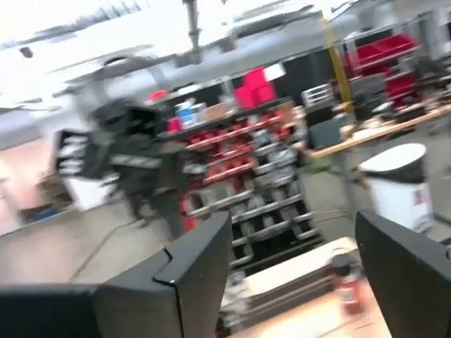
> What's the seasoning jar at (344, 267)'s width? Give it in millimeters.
about 49 mm
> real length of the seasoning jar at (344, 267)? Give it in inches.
about 4.5 in
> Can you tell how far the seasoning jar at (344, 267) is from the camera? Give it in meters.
about 0.556 m
